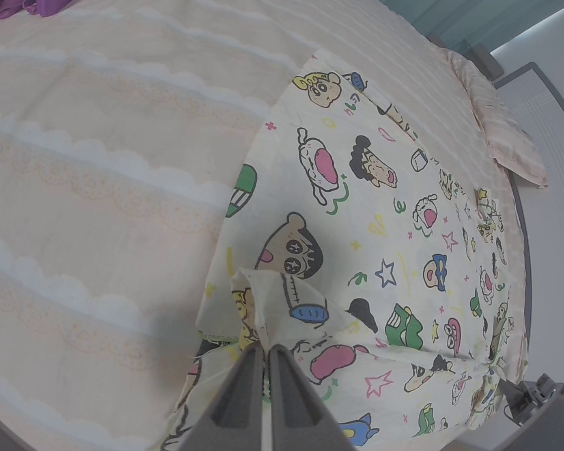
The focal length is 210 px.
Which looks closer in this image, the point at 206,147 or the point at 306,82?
the point at 206,147

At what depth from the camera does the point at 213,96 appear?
0.13 meters

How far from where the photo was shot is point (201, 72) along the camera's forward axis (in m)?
0.13

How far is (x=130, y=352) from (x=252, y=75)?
8.23 inches

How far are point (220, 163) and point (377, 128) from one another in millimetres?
163

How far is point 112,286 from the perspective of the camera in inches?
3.29

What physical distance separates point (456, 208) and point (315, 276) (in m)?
0.25

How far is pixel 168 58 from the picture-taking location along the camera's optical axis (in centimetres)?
12.6

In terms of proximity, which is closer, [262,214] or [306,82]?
[262,214]

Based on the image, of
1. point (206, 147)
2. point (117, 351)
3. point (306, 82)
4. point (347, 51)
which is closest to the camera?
point (117, 351)

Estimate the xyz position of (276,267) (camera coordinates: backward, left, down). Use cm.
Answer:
(-12.0, 0.3, 2.4)

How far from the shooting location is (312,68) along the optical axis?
0.573 ft

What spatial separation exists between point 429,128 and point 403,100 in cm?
6.5

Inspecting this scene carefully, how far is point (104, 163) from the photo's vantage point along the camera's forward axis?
0.310 feet

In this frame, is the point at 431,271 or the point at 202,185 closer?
the point at 202,185

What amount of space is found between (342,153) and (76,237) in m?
0.19

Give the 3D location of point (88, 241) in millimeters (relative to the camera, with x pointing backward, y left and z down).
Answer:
(-83, 100, 7)

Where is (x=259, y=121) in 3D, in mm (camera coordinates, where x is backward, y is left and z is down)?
(-142, 16, -75)

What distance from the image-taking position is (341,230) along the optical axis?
0.15 meters

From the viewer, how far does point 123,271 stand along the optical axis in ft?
0.29

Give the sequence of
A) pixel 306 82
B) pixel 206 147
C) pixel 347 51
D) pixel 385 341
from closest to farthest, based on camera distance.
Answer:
pixel 206 147 → pixel 385 341 → pixel 306 82 → pixel 347 51

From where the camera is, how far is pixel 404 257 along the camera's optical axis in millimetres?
175

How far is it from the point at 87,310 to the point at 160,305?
0.04m
